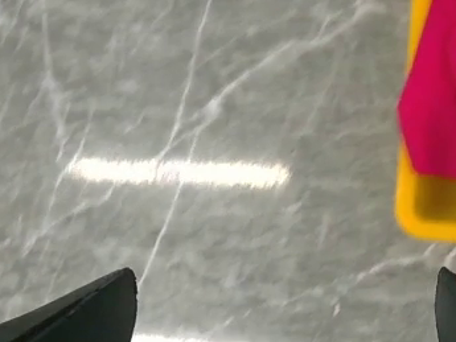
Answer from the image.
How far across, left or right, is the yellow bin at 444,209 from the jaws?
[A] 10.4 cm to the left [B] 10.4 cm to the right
[B] 10.4 cm to the right

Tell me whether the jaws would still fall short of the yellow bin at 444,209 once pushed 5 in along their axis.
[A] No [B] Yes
[B] Yes

